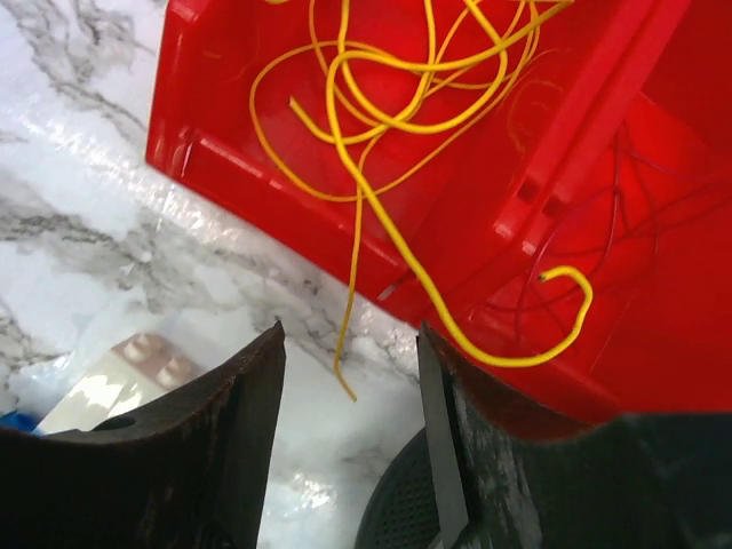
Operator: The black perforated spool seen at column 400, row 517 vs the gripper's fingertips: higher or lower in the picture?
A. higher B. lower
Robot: B
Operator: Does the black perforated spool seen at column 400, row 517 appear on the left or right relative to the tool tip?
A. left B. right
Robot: B
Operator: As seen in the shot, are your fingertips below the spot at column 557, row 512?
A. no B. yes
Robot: A
